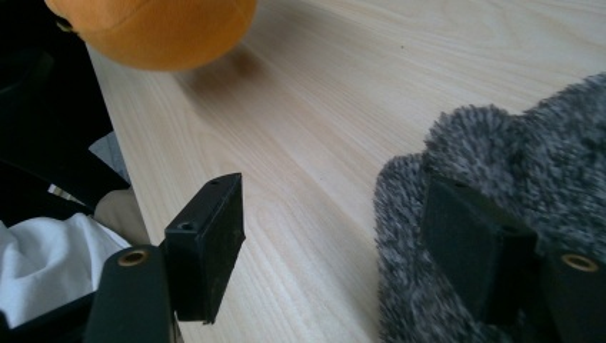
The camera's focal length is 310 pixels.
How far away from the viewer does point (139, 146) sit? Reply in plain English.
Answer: Point (139, 146) is at a depth of 26.5 cm.
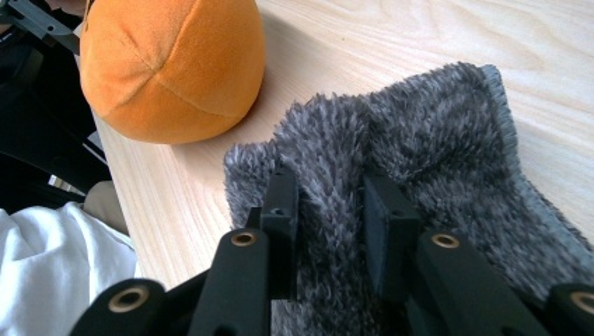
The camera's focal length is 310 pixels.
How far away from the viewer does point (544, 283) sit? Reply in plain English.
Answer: Point (544, 283) is at a depth of 8.3 cm.
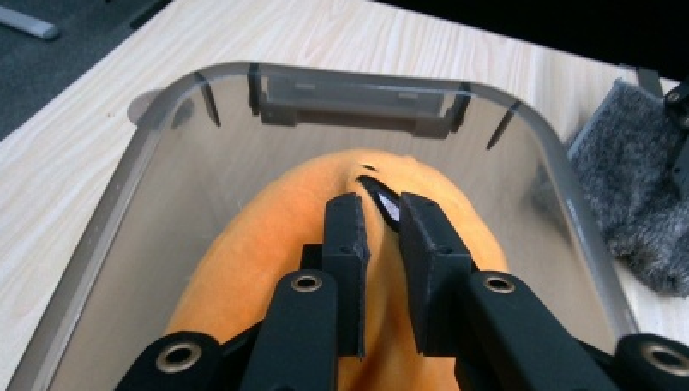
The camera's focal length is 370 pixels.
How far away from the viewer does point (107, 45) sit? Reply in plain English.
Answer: Point (107, 45) is at a depth of 140.0 cm.
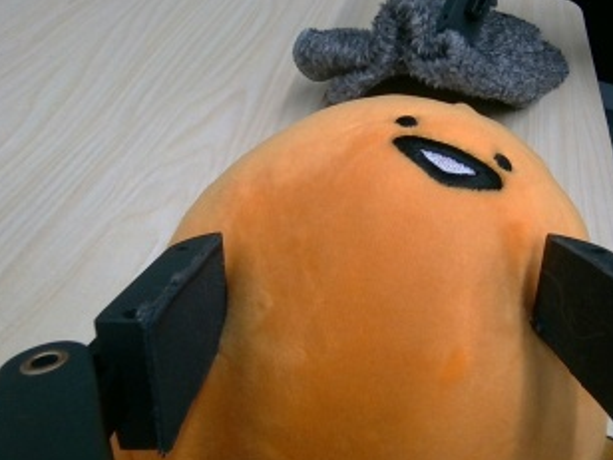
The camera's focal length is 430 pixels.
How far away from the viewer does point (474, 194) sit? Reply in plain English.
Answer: Point (474, 194) is at a depth of 8.8 cm.
